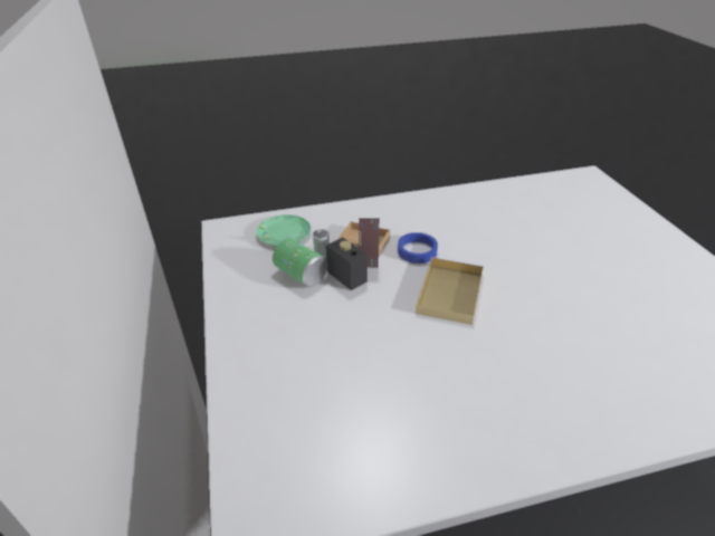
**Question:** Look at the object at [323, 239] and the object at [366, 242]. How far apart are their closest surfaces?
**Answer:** 0.070 m

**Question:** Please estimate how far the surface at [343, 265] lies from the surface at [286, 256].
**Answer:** 0.127 m

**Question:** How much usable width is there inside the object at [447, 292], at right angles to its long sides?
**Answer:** 0.114 m

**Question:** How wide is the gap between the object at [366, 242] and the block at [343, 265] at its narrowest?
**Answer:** 0.019 m

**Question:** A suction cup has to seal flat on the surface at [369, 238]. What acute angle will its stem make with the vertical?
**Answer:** 90 degrees

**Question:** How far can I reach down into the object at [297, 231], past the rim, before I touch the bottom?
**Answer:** 0.011 m

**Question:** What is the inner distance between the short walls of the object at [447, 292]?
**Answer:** 0.167 m

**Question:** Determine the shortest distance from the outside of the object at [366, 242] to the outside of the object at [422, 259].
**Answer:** 0.048 m

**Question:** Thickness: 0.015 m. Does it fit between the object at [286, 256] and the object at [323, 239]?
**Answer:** Yes

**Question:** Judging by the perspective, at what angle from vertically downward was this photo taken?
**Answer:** 52 degrees

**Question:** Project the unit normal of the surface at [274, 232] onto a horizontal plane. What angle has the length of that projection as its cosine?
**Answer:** 90 degrees

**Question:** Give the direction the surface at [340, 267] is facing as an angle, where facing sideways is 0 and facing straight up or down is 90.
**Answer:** 0 degrees

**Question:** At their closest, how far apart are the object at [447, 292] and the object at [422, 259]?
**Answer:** 0.013 m

